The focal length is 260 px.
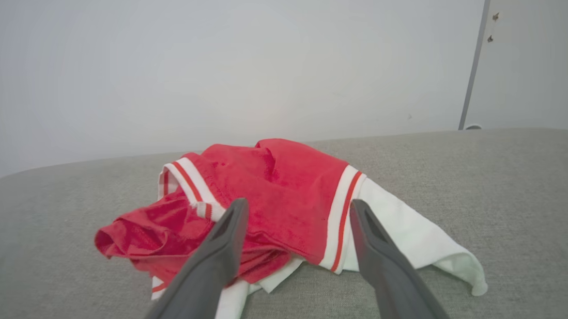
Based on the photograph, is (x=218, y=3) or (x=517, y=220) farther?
(x=218, y=3)

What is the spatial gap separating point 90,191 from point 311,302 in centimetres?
32.0

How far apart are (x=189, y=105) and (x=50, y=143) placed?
380mm

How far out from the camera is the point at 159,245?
0.515 ft

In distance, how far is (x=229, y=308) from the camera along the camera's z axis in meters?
0.159

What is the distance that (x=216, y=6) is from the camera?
1.407 ft

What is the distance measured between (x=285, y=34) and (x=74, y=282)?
1.393 ft

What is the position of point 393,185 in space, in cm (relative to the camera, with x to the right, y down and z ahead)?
(10.5, 2.5, 24.0)

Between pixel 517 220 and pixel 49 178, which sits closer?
pixel 517 220

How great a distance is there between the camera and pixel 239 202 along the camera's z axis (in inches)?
4.07

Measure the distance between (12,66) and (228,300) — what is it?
701mm

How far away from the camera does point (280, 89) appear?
0.487 meters

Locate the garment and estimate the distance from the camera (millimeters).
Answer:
(286,204), 171 millimeters

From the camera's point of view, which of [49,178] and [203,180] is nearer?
[203,180]

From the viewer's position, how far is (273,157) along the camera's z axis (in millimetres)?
220

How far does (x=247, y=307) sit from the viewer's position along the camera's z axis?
0.166 meters

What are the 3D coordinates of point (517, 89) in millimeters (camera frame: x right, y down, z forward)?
(464, -141, 476)

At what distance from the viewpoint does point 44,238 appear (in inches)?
10.37
